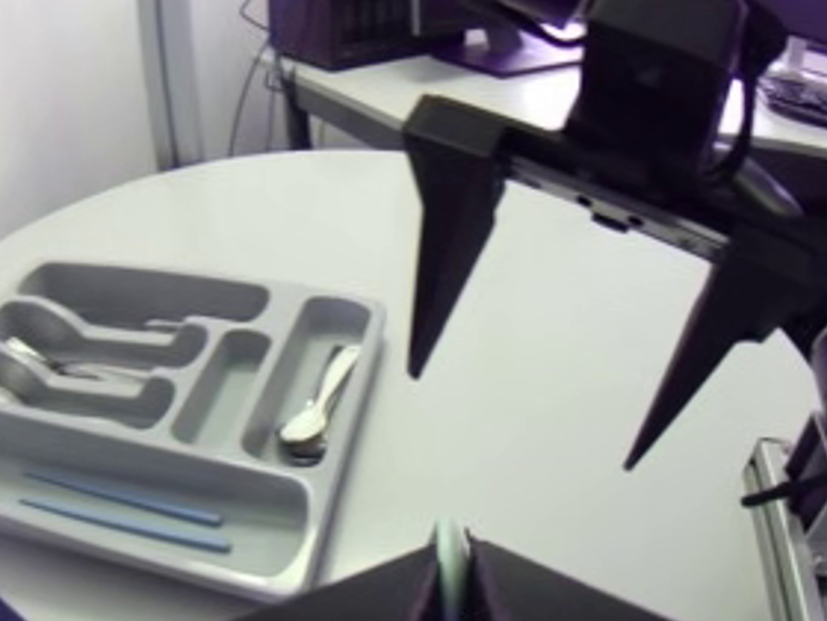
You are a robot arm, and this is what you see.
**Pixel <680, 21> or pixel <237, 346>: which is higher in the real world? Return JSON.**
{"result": "pixel <680, 21>"}

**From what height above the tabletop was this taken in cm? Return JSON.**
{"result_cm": 35.4}

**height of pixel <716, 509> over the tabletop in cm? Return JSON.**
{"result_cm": 0.0}

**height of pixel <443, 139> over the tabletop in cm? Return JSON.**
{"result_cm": 27.1}

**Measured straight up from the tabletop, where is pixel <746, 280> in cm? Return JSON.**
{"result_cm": 24.8}

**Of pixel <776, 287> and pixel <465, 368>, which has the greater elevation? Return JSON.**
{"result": "pixel <776, 287>"}

